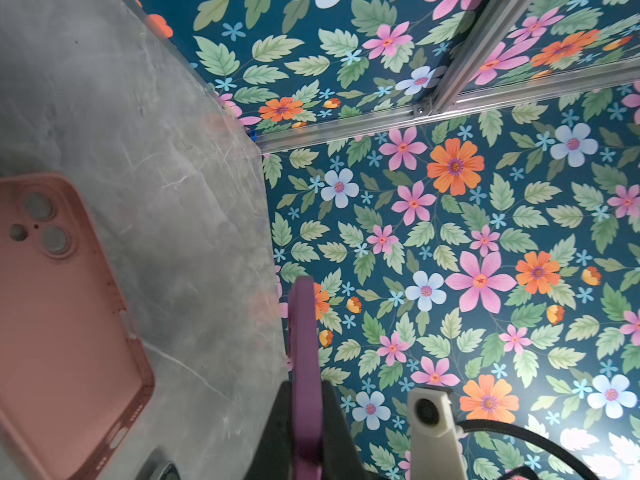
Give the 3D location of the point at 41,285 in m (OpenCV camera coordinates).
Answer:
(-0.145, 0.022, 0.132)

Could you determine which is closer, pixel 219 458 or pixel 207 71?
pixel 219 458

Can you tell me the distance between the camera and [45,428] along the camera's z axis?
12.6 cm

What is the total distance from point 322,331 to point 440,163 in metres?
0.454

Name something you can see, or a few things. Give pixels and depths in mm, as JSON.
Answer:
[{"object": "pink phone case", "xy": [35, 316], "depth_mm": 128}]

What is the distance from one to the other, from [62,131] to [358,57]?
0.389 metres

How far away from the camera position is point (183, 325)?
0.244m

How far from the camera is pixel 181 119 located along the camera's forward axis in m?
0.288

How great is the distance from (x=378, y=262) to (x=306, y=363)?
575mm

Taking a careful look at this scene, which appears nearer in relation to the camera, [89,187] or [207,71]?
[89,187]

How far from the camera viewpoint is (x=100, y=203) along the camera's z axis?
0.175 meters

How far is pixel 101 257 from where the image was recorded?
0.533 ft

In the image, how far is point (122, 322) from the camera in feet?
0.584

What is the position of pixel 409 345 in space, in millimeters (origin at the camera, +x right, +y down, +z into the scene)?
(208, 231, 633)

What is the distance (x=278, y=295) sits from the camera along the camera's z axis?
0.590 meters

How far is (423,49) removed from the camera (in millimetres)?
419

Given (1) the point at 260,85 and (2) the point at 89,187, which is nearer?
(2) the point at 89,187

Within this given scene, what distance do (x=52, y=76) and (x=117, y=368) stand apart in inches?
6.85
